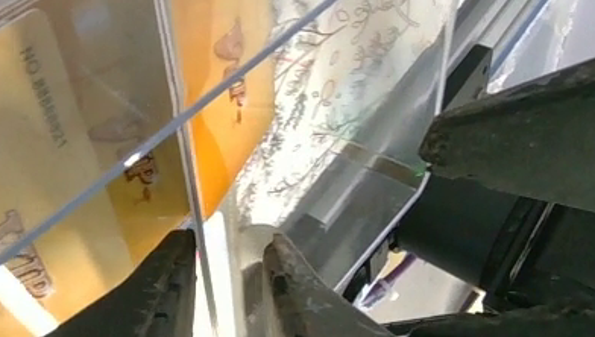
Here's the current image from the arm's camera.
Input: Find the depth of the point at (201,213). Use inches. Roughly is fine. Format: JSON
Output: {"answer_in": 7}
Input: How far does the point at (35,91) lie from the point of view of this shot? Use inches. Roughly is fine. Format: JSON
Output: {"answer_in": 5}
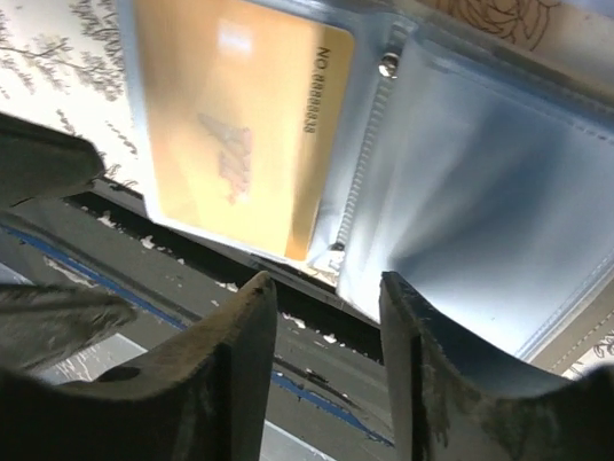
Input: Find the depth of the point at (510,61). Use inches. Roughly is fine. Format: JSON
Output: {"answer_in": 4}
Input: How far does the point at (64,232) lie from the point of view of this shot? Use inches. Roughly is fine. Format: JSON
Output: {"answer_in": 11}
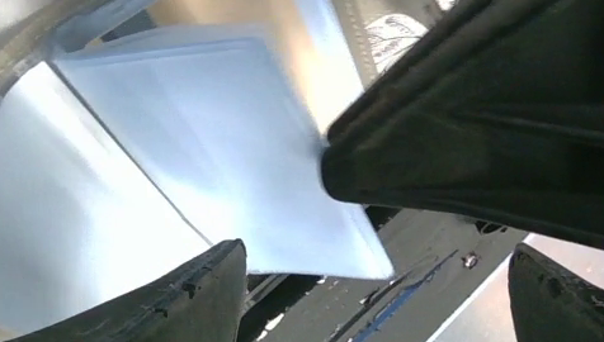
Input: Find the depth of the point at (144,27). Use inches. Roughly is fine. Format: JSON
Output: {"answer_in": 6}
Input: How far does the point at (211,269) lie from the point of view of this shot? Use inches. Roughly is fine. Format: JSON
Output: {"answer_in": 5}
